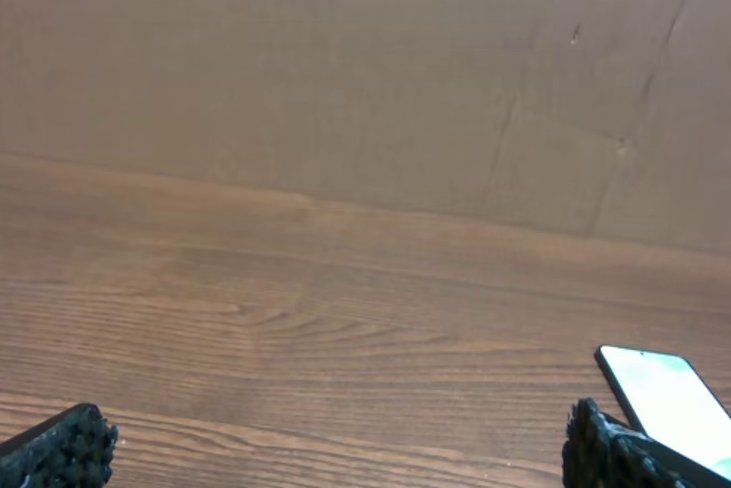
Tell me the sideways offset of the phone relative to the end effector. Approximately 24 centimeters to the right.
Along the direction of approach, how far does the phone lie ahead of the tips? Around 19 centimeters forward.
